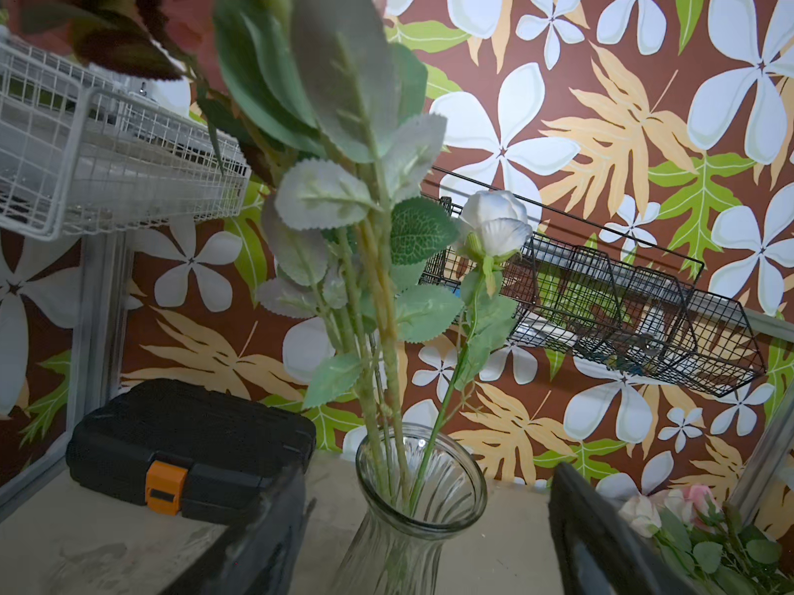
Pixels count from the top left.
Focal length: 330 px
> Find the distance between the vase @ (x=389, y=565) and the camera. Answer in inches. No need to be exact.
9
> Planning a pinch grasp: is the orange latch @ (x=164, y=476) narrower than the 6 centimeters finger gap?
Yes.
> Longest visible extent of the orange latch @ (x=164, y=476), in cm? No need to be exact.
6
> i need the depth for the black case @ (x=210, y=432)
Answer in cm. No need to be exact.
41
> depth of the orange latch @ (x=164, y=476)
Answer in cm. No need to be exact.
35
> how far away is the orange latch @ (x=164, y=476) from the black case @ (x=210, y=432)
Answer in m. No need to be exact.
0.06
